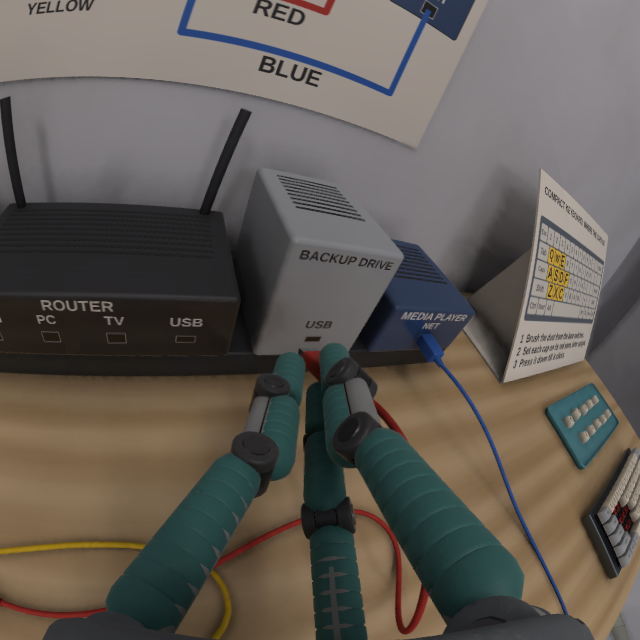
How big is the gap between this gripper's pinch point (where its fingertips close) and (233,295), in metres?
0.084

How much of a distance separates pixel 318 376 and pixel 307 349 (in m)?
0.028

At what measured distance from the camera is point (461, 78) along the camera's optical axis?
0.284 metres

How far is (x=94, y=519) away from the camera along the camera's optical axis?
0.144 meters

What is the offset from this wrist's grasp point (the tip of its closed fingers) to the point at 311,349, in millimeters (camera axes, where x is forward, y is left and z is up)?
(35, 3, 13)

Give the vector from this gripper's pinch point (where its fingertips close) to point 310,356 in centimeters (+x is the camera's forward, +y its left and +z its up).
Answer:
(1.9, 0.3, 1.1)

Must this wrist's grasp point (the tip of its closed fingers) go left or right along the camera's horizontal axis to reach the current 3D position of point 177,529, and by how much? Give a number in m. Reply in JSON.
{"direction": "left", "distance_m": 0.029}

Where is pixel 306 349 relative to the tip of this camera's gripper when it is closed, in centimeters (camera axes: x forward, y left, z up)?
(3.3, 0.6, 1.3)

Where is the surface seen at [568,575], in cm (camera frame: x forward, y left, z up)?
(19.9, -26.8, -27.6)

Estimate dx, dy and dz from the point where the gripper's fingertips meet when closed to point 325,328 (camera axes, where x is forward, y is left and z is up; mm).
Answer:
(94, -7, 24)

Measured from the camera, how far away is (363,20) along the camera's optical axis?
0.216 m

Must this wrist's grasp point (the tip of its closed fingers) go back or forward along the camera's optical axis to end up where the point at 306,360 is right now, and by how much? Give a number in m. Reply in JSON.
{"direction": "forward", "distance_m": 0.021}

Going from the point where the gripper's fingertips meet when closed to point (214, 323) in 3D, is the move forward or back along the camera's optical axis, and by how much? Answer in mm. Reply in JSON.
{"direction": "forward", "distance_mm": 51}

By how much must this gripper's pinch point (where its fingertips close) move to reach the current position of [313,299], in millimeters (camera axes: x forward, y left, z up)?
(66, 2, 46)

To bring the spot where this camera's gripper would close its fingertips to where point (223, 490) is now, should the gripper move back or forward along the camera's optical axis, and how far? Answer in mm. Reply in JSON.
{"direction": "back", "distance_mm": 91}

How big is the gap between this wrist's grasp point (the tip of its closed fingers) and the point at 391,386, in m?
0.185

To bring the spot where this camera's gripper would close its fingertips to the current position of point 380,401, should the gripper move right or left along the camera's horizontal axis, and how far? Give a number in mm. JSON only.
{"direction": "right", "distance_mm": 62}

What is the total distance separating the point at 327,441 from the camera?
0.099 meters
